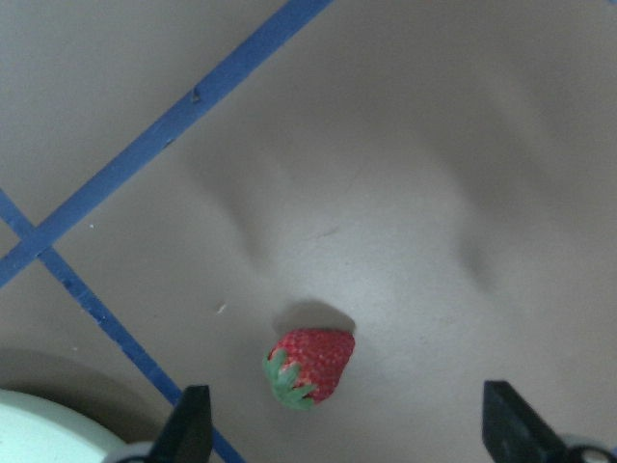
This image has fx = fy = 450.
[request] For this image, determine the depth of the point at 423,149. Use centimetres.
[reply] approx. 17.1 cm
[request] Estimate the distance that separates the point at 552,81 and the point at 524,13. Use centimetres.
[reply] approx. 2.5 cm
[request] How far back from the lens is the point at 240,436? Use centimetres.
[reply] approx. 22.4 cm
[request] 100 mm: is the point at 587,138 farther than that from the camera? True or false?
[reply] true
